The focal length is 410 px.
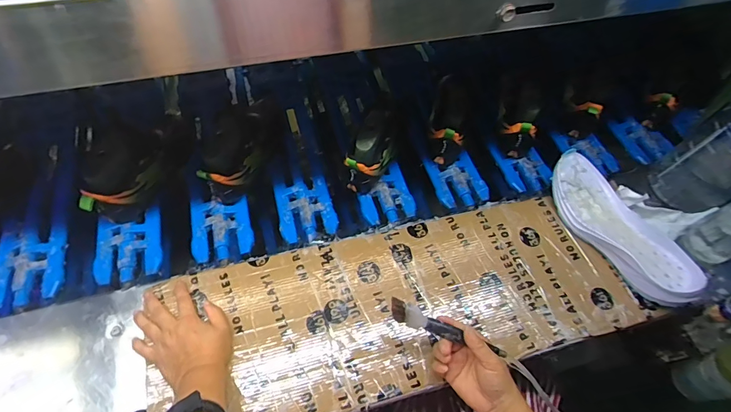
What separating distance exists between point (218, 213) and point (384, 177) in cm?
29.3

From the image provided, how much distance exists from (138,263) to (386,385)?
1.341 feet

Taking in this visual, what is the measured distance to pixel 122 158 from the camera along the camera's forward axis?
0.61m

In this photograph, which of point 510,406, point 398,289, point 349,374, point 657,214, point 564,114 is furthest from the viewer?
point 564,114

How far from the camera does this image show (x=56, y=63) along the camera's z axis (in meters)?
0.67

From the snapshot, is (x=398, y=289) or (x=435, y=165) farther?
(x=435, y=165)

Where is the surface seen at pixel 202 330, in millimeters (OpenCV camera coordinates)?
(-204, 156, 510)

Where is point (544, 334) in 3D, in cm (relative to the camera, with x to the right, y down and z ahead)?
(25.6, 18.4, 58.3)

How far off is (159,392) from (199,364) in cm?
7.8

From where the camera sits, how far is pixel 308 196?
0.70 metres

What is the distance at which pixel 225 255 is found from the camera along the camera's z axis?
2.087ft

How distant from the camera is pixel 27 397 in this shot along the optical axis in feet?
1.63

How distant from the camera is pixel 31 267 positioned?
607 millimetres

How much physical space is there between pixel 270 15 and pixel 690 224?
32.10 inches

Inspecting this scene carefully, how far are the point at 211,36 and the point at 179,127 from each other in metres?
0.18

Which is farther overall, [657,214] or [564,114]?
[564,114]

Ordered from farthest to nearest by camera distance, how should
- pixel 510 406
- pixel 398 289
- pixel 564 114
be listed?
pixel 564 114
pixel 398 289
pixel 510 406

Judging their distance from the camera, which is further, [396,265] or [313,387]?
[396,265]

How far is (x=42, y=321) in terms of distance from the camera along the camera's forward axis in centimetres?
54.1

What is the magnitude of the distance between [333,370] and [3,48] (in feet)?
2.29

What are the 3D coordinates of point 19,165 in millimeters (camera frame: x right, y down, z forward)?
(-596, -69, 702)

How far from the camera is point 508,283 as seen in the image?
614mm

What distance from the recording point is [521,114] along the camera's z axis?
71.9 centimetres
